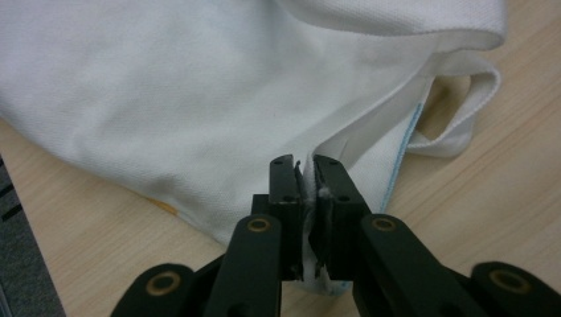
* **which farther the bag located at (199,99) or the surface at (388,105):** the bag located at (199,99)
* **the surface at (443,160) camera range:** 11 centimeters
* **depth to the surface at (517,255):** 11 centimeters
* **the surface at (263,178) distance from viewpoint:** 12 centimeters
